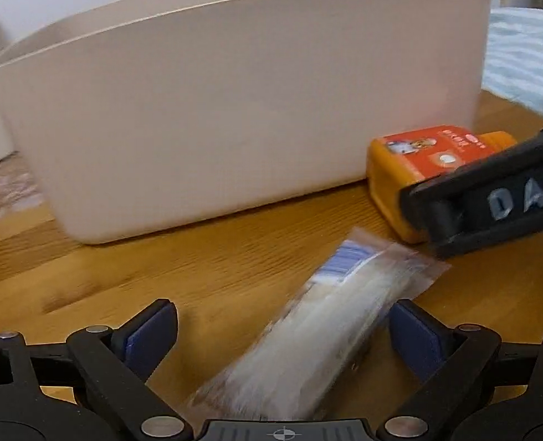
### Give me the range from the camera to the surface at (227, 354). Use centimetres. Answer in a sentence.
The depth of the surface at (227, 354) is 16.4 centimetres.

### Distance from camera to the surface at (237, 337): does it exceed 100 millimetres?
Yes.

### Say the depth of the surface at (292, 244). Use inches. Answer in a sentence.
The surface at (292, 244) sits 8.4 inches from the camera.

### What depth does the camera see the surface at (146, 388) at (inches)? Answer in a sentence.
Seen from the camera, the surface at (146, 388) lies at a depth of 2.9 inches.

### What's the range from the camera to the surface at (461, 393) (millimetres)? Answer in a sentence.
The surface at (461, 393) appears at a camera distance of 69 millimetres.

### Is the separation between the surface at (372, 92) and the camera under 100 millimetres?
No.

